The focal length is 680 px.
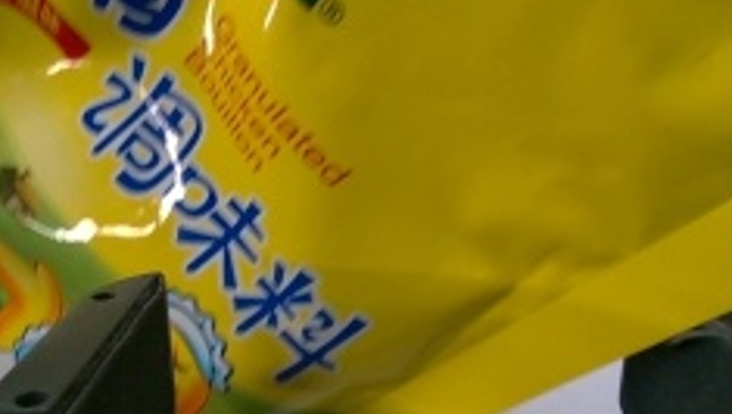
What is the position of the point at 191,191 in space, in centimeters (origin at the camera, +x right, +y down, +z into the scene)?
(-3.4, -0.3, 13.0)

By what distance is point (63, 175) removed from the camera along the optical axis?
0.135 meters

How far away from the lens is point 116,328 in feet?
0.257

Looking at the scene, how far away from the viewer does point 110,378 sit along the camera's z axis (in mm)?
73

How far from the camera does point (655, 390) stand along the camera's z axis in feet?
0.301

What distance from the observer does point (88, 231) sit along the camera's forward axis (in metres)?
0.135

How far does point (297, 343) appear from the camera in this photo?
12.9 centimetres

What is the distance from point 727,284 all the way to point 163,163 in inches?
3.85

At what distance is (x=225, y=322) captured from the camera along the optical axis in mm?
131

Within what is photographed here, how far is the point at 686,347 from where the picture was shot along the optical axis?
0.279 feet

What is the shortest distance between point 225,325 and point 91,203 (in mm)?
37

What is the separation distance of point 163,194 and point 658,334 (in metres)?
0.091

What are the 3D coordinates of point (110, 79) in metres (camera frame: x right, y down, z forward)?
(-0.050, -0.025, 0.133)

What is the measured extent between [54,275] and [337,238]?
6.2 centimetres

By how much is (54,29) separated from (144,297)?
0.237 ft

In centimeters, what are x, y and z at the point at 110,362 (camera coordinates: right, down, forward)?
(-2.8, 1.7, 7.3)

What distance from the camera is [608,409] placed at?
212 millimetres
